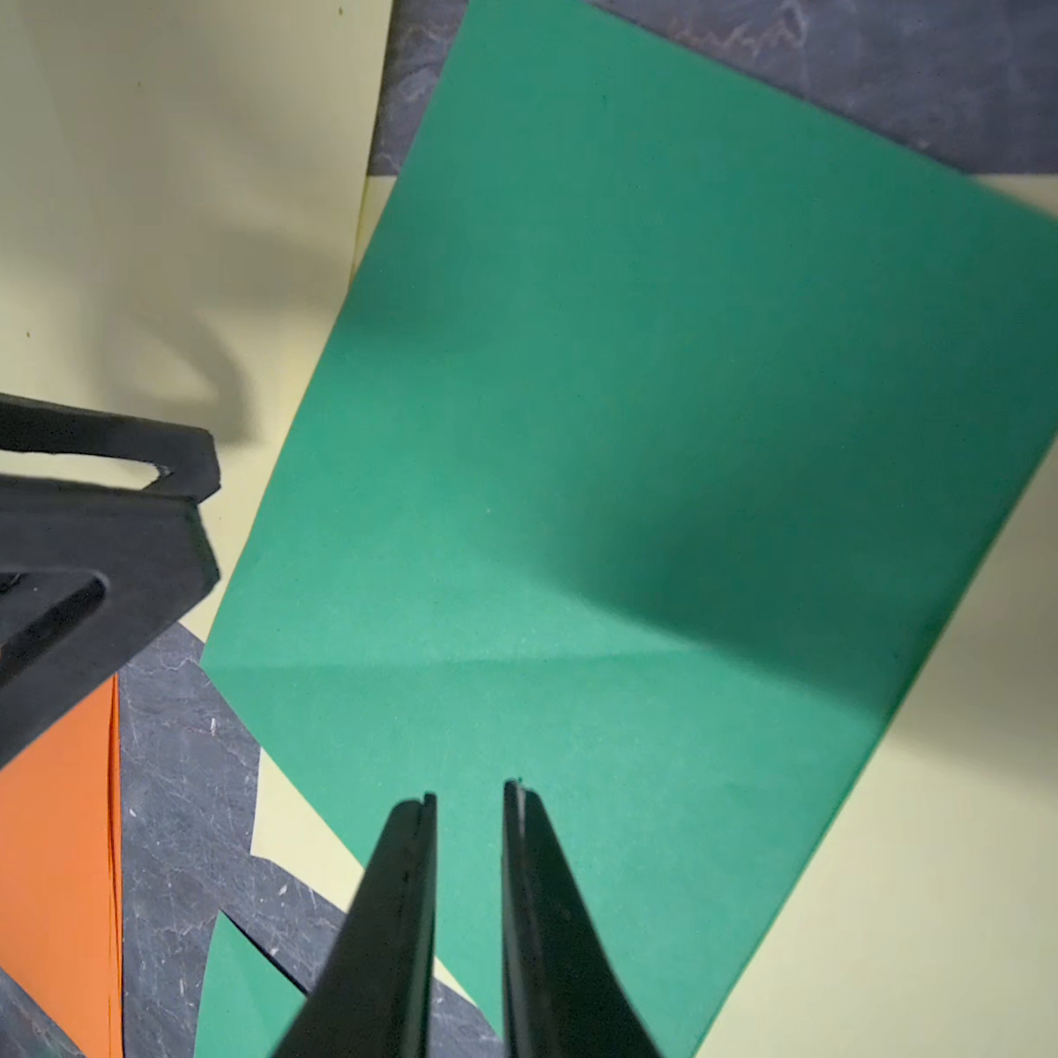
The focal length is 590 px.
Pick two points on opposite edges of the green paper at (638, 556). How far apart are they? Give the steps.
True span ≈ 14.2 cm
Opposite edges: (305, 398), (906, 684)
Apparent span = √((906 − 305)² + (684 − 398)²) = 666 px
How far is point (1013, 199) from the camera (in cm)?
8.8
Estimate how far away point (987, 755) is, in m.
0.098
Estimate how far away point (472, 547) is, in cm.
14.0
